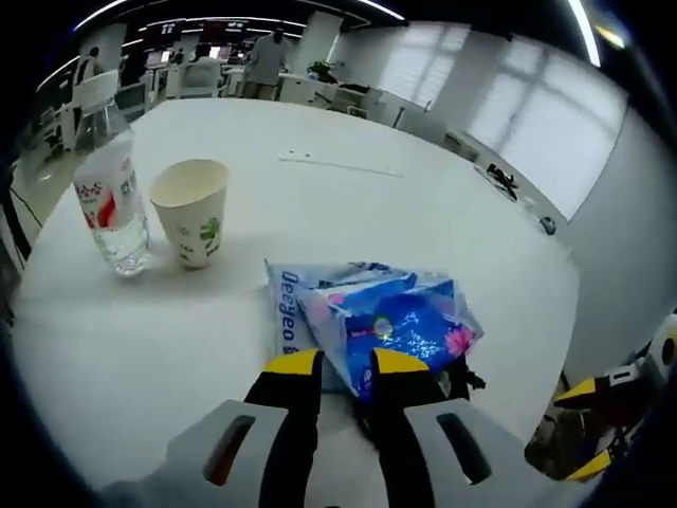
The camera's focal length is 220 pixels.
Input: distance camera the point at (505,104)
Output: About 171.1 cm.
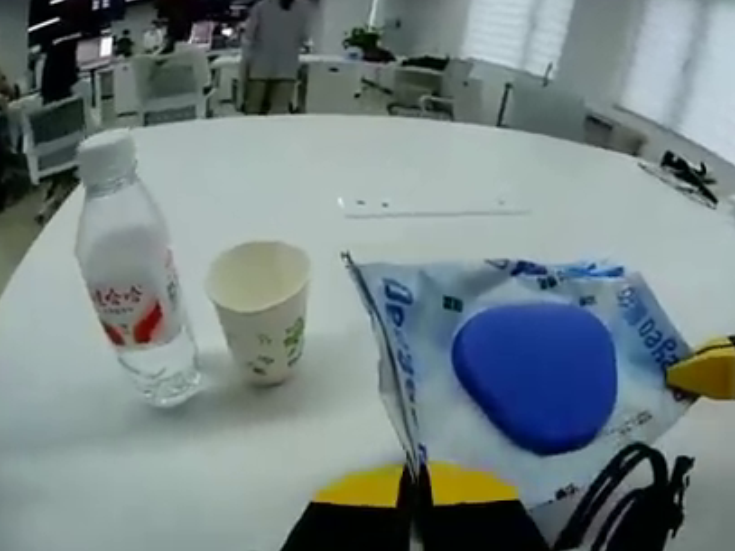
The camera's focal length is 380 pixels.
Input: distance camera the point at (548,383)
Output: About 15.2 cm.
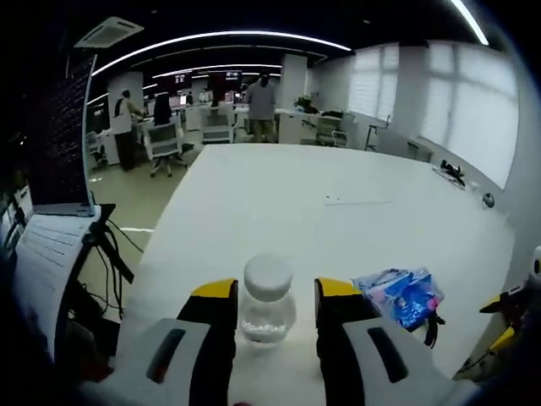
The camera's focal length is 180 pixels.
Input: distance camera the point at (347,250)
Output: About 36.5 cm.
